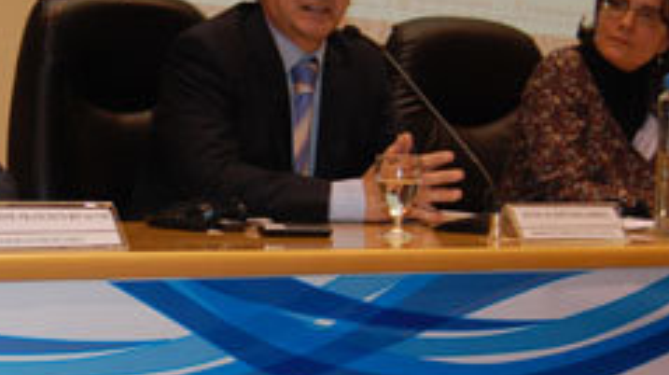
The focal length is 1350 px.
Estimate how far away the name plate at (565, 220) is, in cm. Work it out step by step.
Edge pixels: (506, 221), (623, 222)
Physical size ≈ 15.0 cm
Size in pixels = √((623 - 506)² + (222 - 221)²) = 117 px
Distance from the camera = focal length · physical size / size in pixels = 1350 · 15.0 / 117 = 173.1 cm
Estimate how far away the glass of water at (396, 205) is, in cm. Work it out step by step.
Edge pixels: (397, 155), (400, 246)
Physical size ≈ 12.3 cm
Size in pixels = √((400 - 397)² + (246 - 155)²) = 91 px
Distance from the camera = focal length · physical size / size in pixels = 1350 · 12.3 / 91 = 182.5 cm
